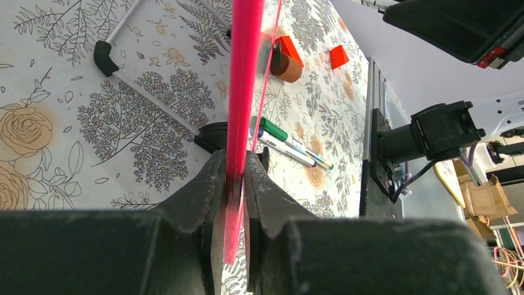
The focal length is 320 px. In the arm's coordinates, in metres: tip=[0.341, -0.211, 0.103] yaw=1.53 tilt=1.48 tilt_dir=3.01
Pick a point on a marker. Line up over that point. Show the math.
Marker: at (266, 138)
Where the gripper would land: (131, 204)
Gap right in the image ≈ 0.131 m
Gap up in the image ≈ 0.098 m
Image right, in the arm's axes = (cos(yaw), sin(yaw)) = (cos(1.53), sin(1.53)) = (0.041, 0.999)
Image up, in the arm's axes = (-sin(yaw), cos(yaw)) = (-0.999, 0.041)
Move = gap right × image right + gap up × image up = 0.131 × (0.041, 0.999) + 0.098 × (-0.999, 0.041) = (-0.093, 0.135) m
Target = tip + move = (0.341, -0.211) + (-0.093, 0.135) = (0.248, -0.076) m
Length of the move = √((-0.093)² + 0.135²) = 0.164 m
Lined up already (within 0.02 m)? 0.164 ≥ 0.02, so no
